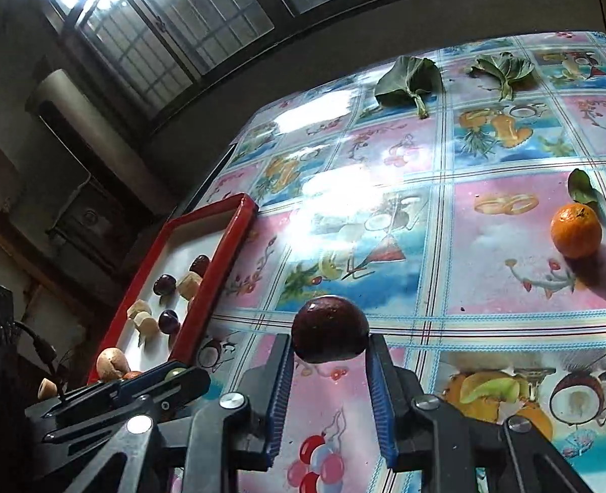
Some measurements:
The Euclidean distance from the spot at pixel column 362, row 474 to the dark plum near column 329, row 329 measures 4.1 in.
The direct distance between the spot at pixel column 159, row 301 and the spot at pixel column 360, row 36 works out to 48.6 in.
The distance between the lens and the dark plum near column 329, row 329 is 4.4 in.
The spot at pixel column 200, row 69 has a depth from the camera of 62.5 in.
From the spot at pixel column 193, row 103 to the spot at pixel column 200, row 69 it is 9.6 in.
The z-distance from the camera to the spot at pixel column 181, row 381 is 6.5 in.
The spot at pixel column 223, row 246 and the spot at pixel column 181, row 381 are 7.3 in apart.
